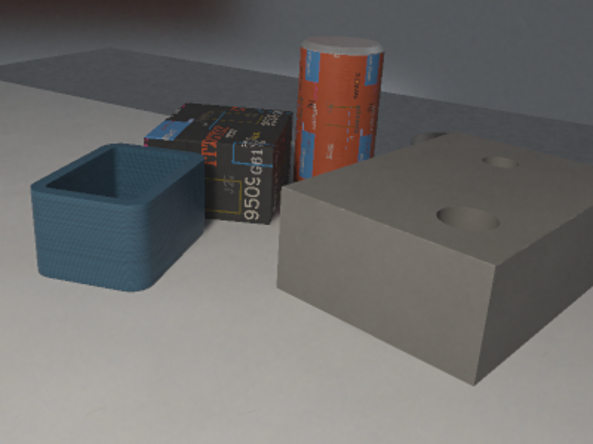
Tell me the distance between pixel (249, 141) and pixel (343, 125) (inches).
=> 3 inches
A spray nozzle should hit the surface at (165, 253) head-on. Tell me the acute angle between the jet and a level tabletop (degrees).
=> 0°
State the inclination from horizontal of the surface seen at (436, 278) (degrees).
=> 90°
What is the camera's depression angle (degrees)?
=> 23°
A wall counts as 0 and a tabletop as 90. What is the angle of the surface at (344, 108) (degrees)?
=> 0°
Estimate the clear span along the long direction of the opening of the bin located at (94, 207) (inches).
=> 4 inches
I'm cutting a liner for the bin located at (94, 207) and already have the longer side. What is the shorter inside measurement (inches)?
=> 2 inches
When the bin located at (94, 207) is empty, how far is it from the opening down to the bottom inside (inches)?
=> 2 inches
